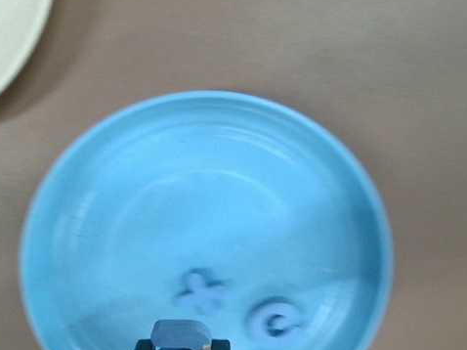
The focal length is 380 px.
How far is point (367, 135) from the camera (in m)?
0.21
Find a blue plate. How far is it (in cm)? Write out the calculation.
Pixel: (212, 208)
Edges: (23, 236), (391, 249)
Size in pixels = sqrt((391 - 23)^2 + (249 - 236)^2) = 368 px
True size: about 19.5 cm
Distance = focal length * true size / size in pixels = 380 * 19.5 / 368 = 20.1 cm
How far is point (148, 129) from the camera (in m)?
0.20
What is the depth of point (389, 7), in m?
0.20
